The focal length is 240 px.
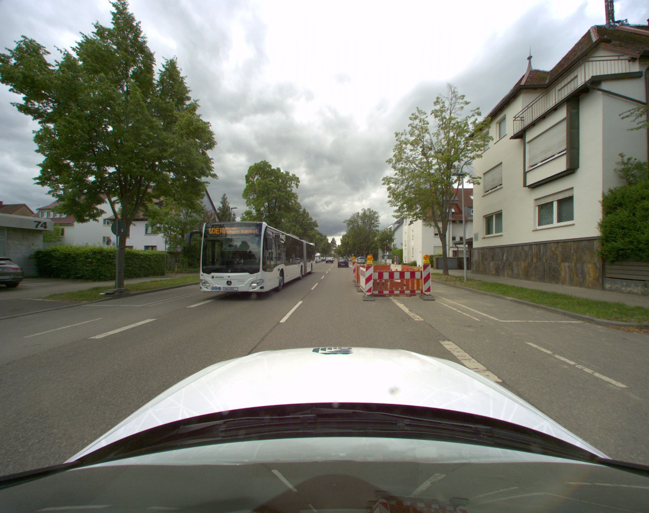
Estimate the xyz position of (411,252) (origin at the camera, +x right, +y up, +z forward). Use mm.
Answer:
(13471, 350, 39652)

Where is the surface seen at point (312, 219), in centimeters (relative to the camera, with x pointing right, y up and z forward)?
(-336, 720, 4915)

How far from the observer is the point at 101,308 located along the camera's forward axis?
7.82m

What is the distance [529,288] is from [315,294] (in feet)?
29.1

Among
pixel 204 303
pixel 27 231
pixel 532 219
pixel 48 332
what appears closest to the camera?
pixel 48 332

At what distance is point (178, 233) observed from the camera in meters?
23.4

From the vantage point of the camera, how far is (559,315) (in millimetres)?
6278

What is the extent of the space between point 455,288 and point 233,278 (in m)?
10.0

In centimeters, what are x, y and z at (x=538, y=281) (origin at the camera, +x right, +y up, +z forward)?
(1080, -134, 1253)

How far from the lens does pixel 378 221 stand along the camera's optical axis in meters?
68.3

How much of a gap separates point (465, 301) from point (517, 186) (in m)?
10.3

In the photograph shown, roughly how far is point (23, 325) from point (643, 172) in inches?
768

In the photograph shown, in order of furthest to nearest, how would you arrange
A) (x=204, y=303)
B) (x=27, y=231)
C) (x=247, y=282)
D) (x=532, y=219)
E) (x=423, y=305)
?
1. (x=27, y=231)
2. (x=532, y=219)
3. (x=247, y=282)
4. (x=204, y=303)
5. (x=423, y=305)

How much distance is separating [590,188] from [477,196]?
29.0 feet

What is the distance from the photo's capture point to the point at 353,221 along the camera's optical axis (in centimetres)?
7162

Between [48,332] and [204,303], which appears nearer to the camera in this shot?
[48,332]

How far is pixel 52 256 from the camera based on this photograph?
1437cm

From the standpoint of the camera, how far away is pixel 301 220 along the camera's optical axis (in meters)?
51.4

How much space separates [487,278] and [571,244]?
16.4 ft

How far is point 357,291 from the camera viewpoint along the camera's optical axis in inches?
432

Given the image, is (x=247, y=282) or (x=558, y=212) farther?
(x=558, y=212)

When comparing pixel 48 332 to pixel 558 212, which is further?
pixel 558 212

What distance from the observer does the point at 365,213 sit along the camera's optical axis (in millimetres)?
69662
